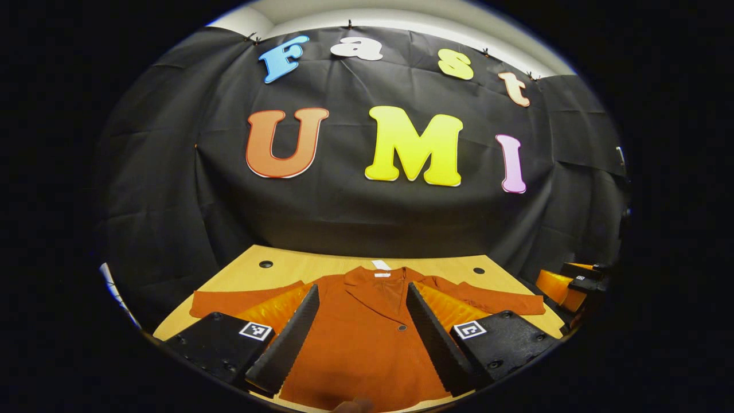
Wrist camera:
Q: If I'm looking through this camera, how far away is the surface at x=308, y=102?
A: Somewhere near 54.8cm.
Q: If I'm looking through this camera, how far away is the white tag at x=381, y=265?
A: Somewhere near 67.8cm.
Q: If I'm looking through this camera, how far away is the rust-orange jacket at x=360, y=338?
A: Somewhere near 30.4cm.
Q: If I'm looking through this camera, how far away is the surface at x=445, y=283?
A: Somewhere near 53.4cm.
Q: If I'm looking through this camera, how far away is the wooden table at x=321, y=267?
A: Somewhere near 63.1cm.
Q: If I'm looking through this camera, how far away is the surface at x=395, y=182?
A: Somewhere near 61.2cm.
